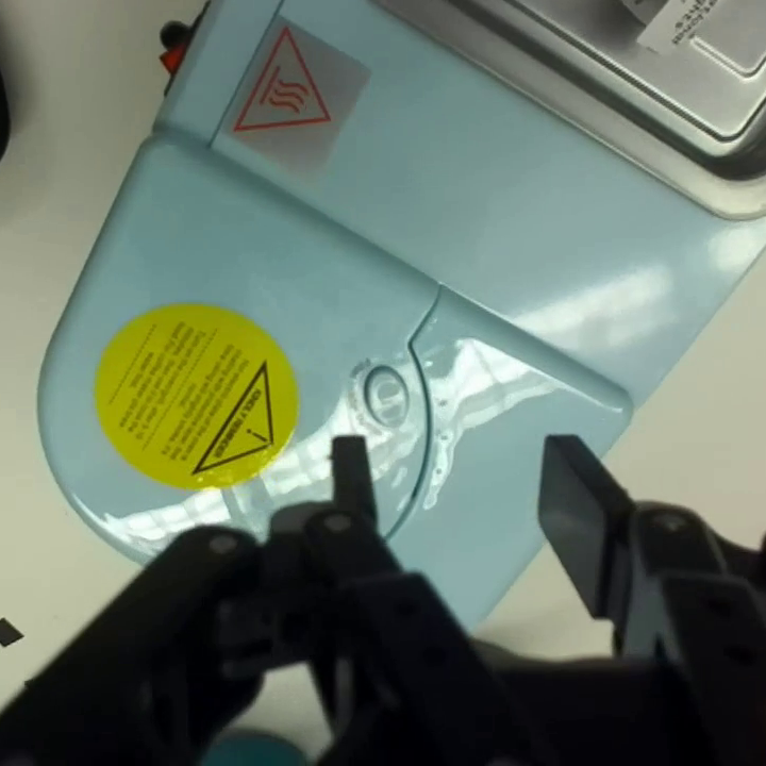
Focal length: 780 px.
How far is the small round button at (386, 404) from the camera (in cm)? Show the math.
True span ≈ 1.9 cm
Edge pixels: (386, 367), (386, 426)
Span in pixels = 426 - 367 = 59 px
Depth = focal length * true span / span in pixels = 780 * 1.9 / 59 = 25.1 cm
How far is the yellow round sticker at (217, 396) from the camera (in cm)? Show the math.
True span ≈ 6.3 cm
Edge pixels: (96, 396), (297, 396)
Span in pixels = 297 - 96 = 201 px
Depth = focal length * true span / span in pixels = 780 * 6.3 / 201 = 24.4 cm
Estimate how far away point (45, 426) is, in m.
0.251
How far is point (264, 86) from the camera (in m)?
0.217
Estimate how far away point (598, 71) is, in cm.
22.4
